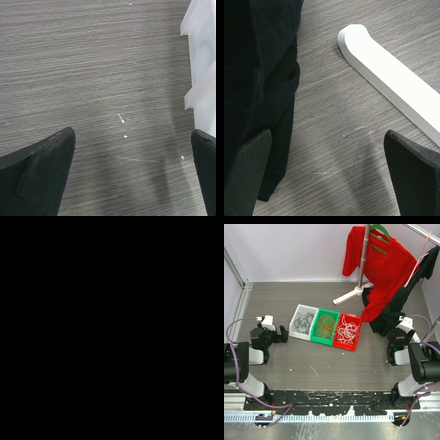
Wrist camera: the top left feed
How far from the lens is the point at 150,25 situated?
223 millimetres

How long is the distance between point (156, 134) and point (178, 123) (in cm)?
2.5

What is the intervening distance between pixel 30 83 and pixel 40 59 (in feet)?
0.09

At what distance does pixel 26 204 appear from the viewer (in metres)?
0.09

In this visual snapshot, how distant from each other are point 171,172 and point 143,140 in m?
0.04

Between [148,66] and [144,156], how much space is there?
0.09 metres

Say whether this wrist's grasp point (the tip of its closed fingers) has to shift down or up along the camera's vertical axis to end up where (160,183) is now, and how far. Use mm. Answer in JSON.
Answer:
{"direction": "down", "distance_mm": 46}

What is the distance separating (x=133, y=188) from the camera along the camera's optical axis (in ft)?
0.53

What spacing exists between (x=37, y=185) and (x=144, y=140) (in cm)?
10.3

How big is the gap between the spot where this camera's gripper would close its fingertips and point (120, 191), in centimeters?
5.3

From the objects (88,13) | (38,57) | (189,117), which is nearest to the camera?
(189,117)

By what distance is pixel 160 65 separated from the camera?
0.667 ft

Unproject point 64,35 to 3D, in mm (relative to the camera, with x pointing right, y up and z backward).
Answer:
(-46, 79, -219)

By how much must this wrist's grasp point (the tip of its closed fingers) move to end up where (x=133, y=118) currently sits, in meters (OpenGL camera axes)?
(0.005, 0.009, -0.035)

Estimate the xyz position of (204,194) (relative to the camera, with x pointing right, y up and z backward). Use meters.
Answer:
(0.061, -0.055, -0.114)

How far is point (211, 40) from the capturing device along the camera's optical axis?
0.470 feet

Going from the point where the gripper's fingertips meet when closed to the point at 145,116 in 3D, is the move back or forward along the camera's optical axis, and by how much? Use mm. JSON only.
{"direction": "forward", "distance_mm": 36}

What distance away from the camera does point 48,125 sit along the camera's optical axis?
0.603 ft

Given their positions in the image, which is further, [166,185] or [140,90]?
[140,90]

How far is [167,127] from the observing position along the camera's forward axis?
0.587 feet

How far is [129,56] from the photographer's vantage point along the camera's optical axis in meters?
0.21

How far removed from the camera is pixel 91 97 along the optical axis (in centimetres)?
19.2

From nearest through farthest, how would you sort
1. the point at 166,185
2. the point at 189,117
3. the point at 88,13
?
the point at 166,185, the point at 189,117, the point at 88,13

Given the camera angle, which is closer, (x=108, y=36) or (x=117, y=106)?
(x=117, y=106)

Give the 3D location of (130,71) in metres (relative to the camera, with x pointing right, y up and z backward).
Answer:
(0.024, 0.038, -0.201)

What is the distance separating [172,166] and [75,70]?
13.3 centimetres

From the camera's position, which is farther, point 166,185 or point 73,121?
point 73,121
